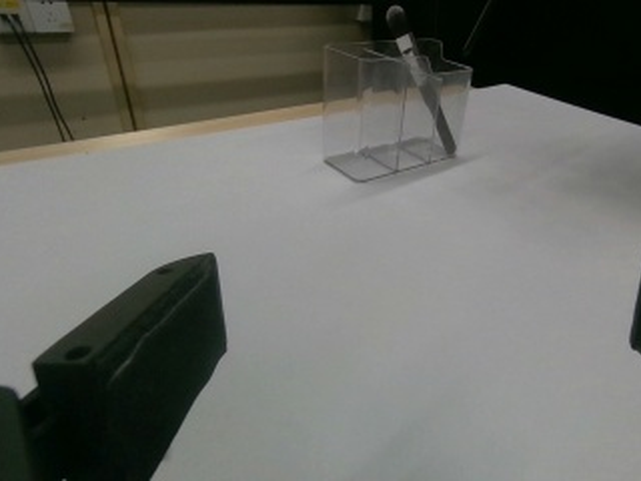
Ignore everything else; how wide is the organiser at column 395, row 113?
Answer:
13.0 cm
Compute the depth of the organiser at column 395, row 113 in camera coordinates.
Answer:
35.4 cm
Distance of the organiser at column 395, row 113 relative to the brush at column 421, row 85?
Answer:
3.2 cm
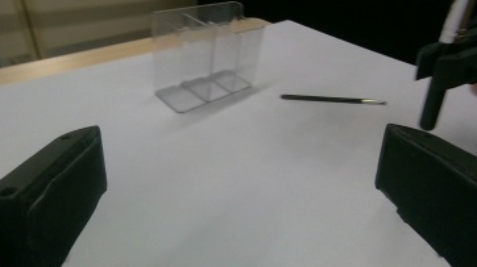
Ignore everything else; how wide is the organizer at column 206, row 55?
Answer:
13.1 cm
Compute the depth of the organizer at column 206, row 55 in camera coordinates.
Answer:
30.6 cm
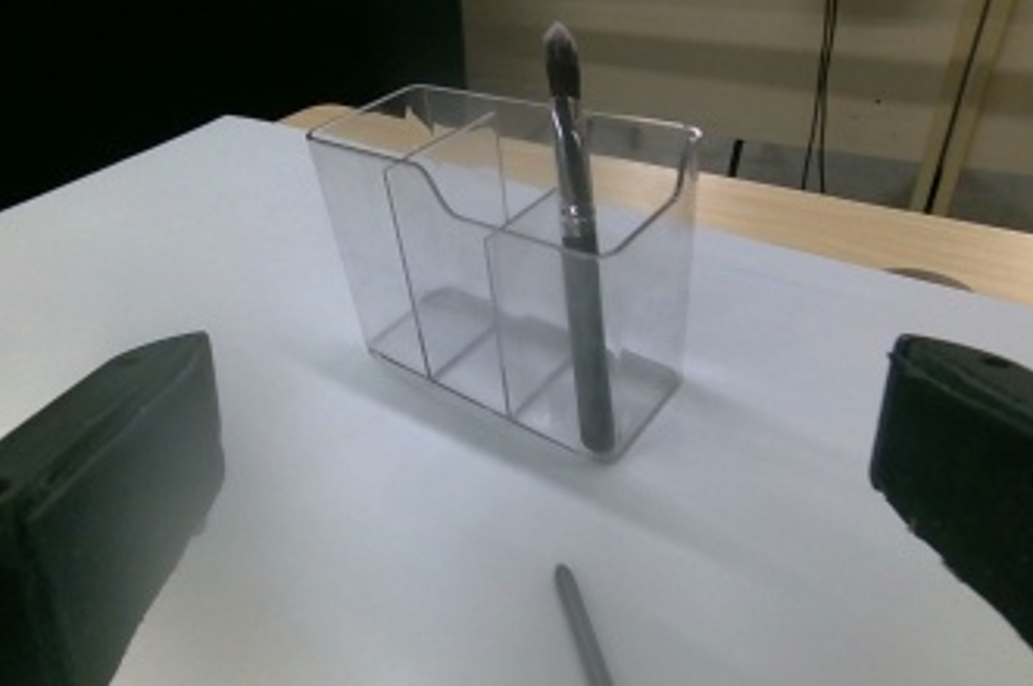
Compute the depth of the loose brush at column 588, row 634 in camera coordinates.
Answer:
18.1 cm
